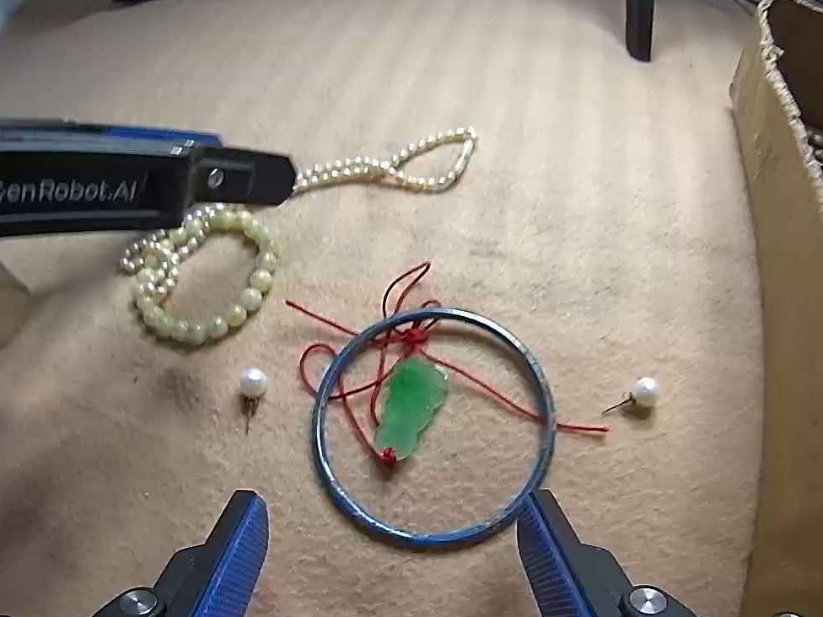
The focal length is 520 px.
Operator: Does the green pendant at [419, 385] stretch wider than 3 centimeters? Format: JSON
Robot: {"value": false}
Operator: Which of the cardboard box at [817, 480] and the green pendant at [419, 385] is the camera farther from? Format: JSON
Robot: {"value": "green pendant"}
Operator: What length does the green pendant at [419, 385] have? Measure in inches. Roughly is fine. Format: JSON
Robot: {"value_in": 1}
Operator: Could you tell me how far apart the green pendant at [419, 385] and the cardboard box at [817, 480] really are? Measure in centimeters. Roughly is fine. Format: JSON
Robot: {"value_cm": 11}
